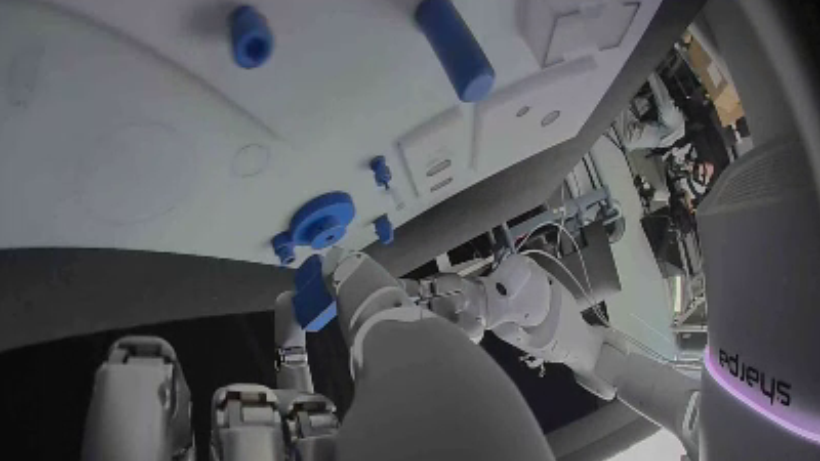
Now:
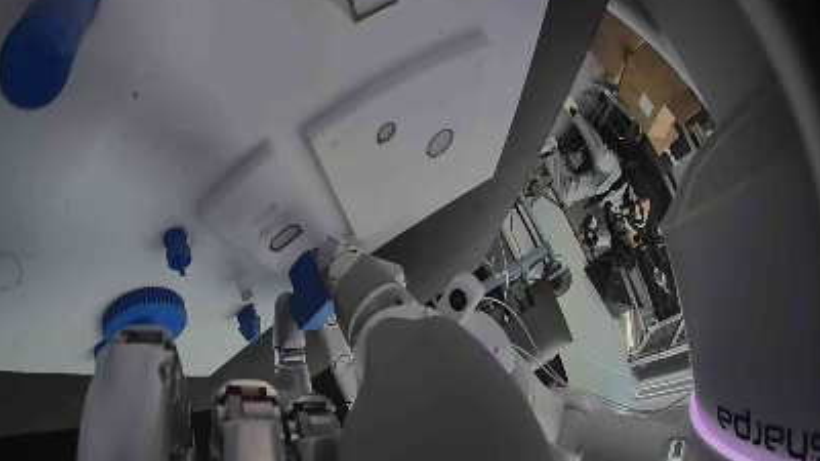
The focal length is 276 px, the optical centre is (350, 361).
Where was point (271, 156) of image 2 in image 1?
[459, 117]
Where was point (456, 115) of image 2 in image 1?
[564, 104]
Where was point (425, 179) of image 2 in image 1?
[532, 138]
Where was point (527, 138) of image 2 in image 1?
[606, 112]
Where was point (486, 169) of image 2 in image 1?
[572, 132]
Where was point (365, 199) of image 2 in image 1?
[493, 148]
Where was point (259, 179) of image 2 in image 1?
[447, 130]
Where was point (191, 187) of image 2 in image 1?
[404, 126]
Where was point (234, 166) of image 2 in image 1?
[433, 118]
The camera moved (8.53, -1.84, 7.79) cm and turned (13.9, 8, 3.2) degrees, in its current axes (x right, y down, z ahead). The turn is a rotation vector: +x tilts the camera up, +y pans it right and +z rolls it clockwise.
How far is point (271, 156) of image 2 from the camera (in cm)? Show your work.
Same point in image 1: (459, 117)
Lens distortion: too large to triangulate
Depth ≈ 11.8 cm
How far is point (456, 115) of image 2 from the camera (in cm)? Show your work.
Same point in image 1: (564, 104)
Lens distortion: too large to triangulate
Depth ≈ 14.4 cm
